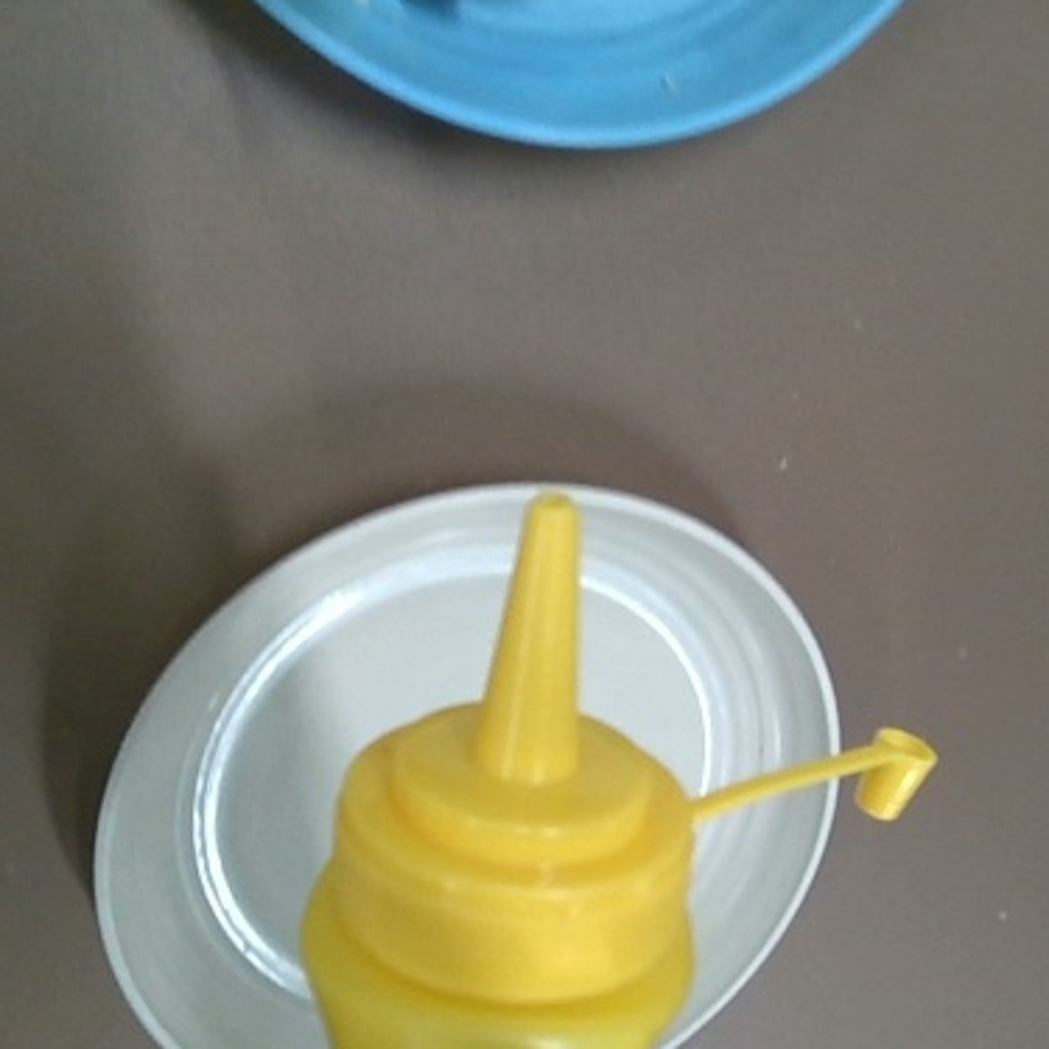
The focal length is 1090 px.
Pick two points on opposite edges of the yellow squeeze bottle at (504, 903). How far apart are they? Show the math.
Actual size: about 4.0 cm
Edge pixels: (343, 791), (669, 1018)
Apparent size = sqrt((669 - 343)^2 + (1018 - 791)^2) = 397 px
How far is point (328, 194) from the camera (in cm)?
23.6
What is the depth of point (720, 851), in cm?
33.4
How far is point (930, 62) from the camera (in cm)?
27.1
